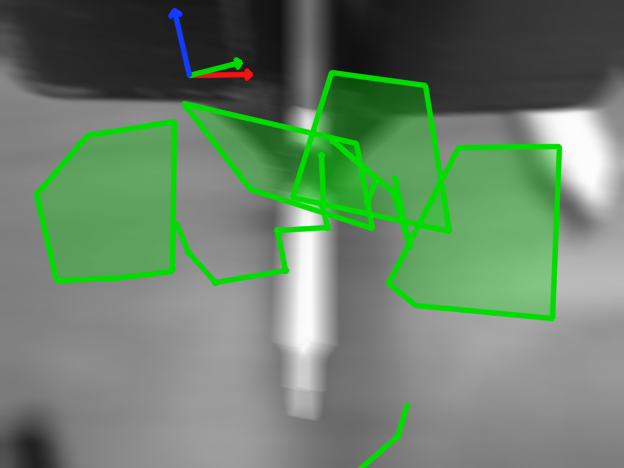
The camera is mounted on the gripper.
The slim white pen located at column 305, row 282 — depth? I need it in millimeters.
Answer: Around 120 millimeters
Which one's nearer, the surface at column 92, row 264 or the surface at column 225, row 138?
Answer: The surface at column 92, row 264
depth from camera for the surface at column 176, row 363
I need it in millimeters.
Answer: Around 128 millimeters
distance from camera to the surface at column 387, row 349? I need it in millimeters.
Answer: Around 127 millimeters
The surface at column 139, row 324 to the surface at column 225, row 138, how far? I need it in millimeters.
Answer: Around 88 millimeters
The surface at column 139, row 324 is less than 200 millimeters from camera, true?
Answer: Yes
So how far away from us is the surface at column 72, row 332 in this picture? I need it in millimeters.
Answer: Around 135 millimeters
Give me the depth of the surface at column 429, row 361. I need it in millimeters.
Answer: Around 124 millimeters
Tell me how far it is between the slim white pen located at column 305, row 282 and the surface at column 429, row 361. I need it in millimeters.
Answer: Around 47 millimeters
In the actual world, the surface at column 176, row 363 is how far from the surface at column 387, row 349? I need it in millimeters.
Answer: Around 69 millimeters
